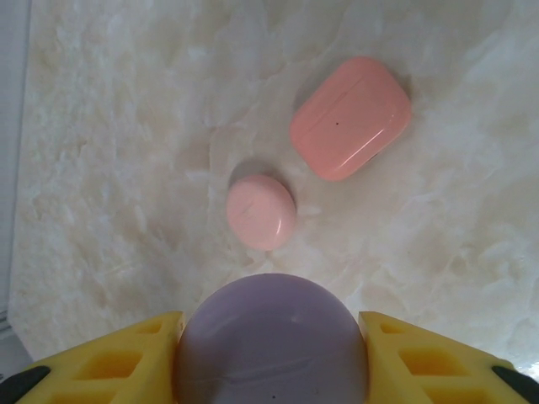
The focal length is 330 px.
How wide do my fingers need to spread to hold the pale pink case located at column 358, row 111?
Around 5.7 cm
